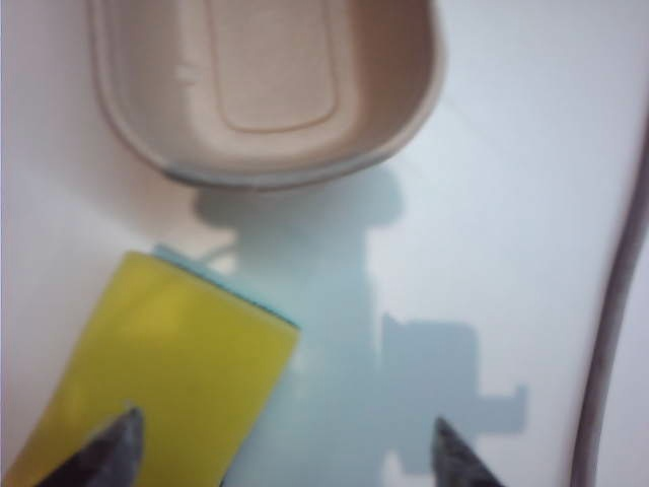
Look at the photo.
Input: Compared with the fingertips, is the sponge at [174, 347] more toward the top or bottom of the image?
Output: top
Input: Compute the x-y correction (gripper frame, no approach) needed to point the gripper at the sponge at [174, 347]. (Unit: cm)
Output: left by 4.6 centimeters; down by 3.4 centimeters
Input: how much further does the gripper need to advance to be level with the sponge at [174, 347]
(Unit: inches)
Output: roughly 2.2 inches
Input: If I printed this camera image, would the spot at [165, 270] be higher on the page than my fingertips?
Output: yes
